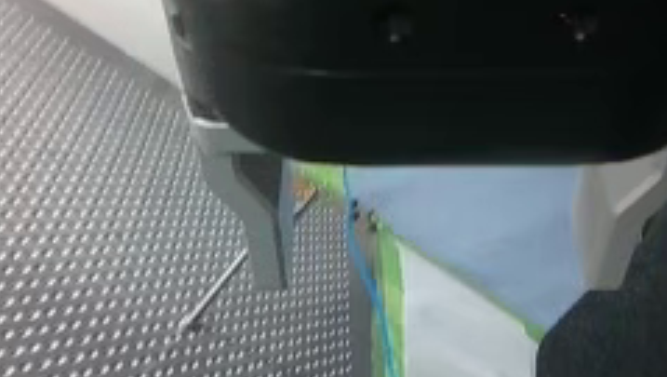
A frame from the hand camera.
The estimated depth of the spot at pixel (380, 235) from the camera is 111cm.
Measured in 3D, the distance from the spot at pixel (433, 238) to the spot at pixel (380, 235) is 20cm.
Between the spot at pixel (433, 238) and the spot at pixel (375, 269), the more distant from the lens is the spot at pixel (433, 238).
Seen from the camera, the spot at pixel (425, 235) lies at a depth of 128cm.
